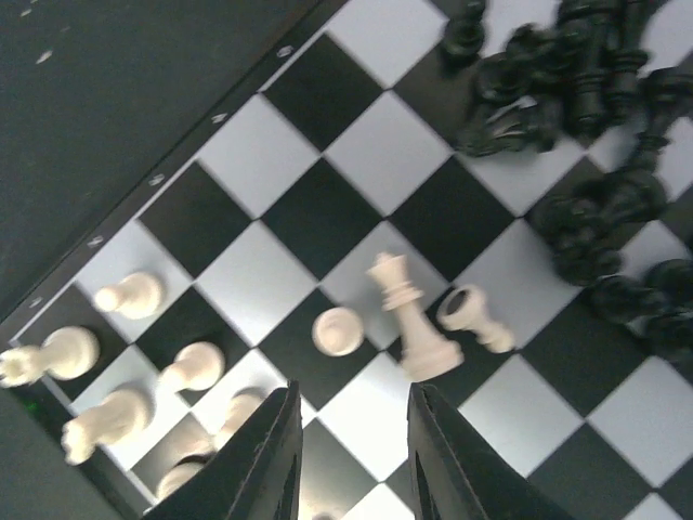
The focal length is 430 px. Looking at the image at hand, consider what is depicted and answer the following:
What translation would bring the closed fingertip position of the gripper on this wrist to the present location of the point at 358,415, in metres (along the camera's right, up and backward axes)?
(0.003, -0.019, -0.048)

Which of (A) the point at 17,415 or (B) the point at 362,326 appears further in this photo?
(A) the point at 17,415

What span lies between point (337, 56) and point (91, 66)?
0.337 feet

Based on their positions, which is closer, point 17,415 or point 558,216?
point 558,216

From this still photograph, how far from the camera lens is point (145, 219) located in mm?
151

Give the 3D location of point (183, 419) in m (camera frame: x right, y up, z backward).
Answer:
(-0.056, -0.055, -0.147)

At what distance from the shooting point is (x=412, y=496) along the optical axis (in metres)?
0.142

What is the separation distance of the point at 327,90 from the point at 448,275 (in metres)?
0.077

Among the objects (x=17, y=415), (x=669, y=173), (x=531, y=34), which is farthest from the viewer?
(x=17, y=415)

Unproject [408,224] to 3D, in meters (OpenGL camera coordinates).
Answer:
(0.023, 0.012, -0.145)

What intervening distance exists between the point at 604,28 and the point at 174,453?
0.199m

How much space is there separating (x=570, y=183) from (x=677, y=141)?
38 millimetres

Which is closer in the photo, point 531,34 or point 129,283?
point 531,34

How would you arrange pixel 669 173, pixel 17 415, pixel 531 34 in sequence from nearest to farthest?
pixel 531 34 → pixel 669 173 → pixel 17 415

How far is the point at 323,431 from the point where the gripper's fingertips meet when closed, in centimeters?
5.5

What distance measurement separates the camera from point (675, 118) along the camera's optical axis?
13.1cm

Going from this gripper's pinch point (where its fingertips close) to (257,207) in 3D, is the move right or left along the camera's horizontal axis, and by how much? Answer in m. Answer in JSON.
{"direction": "left", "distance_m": 0.032}

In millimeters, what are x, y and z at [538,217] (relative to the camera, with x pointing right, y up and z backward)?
(64, 14, -138)

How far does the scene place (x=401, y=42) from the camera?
147mm

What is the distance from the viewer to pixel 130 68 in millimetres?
169

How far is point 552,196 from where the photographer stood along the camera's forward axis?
0.458 feet

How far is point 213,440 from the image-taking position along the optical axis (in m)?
0.146

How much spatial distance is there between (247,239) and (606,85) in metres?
0.128

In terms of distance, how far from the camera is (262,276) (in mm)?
147

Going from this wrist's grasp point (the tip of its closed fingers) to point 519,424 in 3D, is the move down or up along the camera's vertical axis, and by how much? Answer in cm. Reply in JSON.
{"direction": "down", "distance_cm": 2.1}

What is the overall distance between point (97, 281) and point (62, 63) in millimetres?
94

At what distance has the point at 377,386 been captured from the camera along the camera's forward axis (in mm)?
144
